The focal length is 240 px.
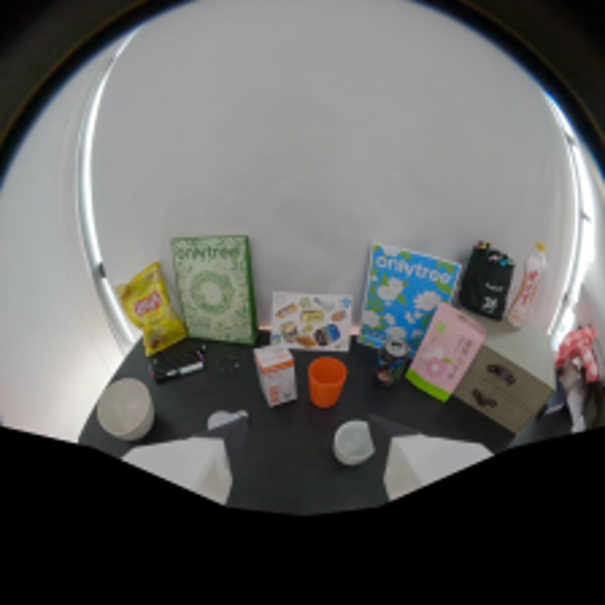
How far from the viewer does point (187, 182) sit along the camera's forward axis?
44.5 centimetres

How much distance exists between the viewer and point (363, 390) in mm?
502

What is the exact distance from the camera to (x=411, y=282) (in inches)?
19.23

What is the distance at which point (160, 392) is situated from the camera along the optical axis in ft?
1.52

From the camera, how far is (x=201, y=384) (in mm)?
502

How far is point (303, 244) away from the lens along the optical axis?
0.53 metres

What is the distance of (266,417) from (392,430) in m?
0.40

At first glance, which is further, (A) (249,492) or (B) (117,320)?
(B) (117,320)

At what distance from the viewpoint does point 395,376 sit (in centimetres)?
48.9

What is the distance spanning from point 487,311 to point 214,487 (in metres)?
0.62

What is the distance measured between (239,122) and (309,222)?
281 mm

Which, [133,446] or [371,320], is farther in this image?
[371,320]

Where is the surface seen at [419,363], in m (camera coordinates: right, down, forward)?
(0.273, 0.138, 0.490)

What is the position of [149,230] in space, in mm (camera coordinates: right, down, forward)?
(-408, -196, 513)

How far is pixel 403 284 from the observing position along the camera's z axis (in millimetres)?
501

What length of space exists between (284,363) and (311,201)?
1.097 feet

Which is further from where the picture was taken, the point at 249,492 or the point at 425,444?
the point at 249,492

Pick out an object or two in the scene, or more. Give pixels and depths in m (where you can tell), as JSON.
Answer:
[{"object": "markers", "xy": [179, 365], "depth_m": 0.529}, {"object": "dark table", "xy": [290, 446], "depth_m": 0.386}, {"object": "orange cup", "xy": [325, 382]}, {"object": "yellow snack bag", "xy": [152, 309], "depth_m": 0.548}, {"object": "white wall", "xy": [325, 149], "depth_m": 0.405}]
